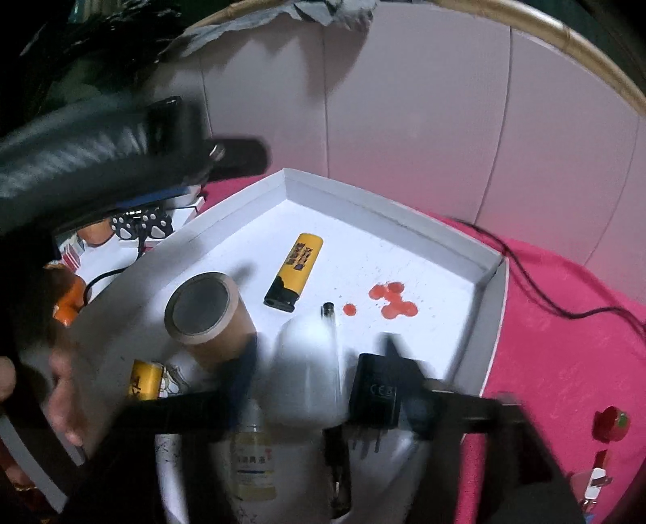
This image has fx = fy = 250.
Estimate the distance from the camera to the surface at x=510, y=217.
A: 4.9 centimetres
B: 48.3 centimetres
C: 22.5 centimetres
D: 10.5 centimetres
Answer: C
In this picture, how far from the camera is the surface at x=419, y=123?
A: 12.5 centimetres
B: 35.5 centimetres
C: 21.0 centimetres
Answer: C
Please tell me the depth of the surface at x=454, y=302 as seen from the camera.
A: 18.4 centimetres
B: 30.9 centimetres
C: 11.0 centimetres
D: 51.8 centimetres
Answer: A
I need to know which of the surface at x=461, y=207 and the surface at x=423, y=252 is farther from the camera.
A: the surface at x=461, y=207
B: the surface at x=423, y=252
Answer: A
Find out if the surface at x=417, y=225 is farther than 29 centimetres from the camera
A: No
B: Yes
Answer: A
Range to the surface at x=495, y=118?
A: 27.7 centimetres
B: 5.9 centimetres
C: 9.8 centimetres
D: 16.5 centimetres
Answer: D
how far away is the surface at x=510, y=217 from the surface at x=461, y=207
A: 4.5 centimetres
B: 3.1 centimetres
C: 2.1 centimetres
D: 6.5 centimetres
Answer: D
